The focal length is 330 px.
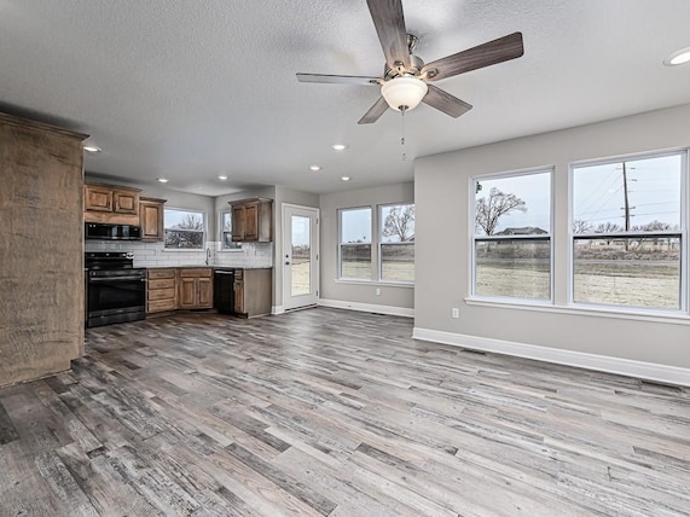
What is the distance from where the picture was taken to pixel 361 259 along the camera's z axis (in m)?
6.61

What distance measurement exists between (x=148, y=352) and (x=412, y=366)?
3.04 metres

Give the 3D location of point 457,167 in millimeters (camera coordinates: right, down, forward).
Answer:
(1421, -1149, 4042)

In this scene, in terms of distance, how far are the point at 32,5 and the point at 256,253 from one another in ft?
16.9

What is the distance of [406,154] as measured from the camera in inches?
166

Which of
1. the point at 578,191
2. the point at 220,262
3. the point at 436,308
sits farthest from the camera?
the point at 220,262

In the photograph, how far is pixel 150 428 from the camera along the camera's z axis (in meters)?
2.22

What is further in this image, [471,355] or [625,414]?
[471,355]

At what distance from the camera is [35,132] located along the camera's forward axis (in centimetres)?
311

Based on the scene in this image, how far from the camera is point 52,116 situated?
3.20 m

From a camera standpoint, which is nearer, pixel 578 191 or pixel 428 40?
pixel 428 40

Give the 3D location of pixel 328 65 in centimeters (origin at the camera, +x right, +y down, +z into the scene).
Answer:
(-11, -133, 226)

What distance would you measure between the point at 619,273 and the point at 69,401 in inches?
197

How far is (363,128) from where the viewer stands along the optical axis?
132 inches

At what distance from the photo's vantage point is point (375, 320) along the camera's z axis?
557cm

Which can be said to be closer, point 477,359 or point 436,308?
point 477,359

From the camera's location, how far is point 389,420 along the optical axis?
2.26 meters

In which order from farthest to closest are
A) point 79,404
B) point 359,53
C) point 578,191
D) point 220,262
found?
1. point 220,262
2. point 578,191
3. point 79,404
4. point 359,53

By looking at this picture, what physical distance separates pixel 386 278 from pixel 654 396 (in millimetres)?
4183

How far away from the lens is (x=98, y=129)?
138 inches

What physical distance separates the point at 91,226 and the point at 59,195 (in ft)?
8.05

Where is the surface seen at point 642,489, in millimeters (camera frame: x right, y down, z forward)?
(1486, 1155, 1562)

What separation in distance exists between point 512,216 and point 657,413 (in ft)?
7.37
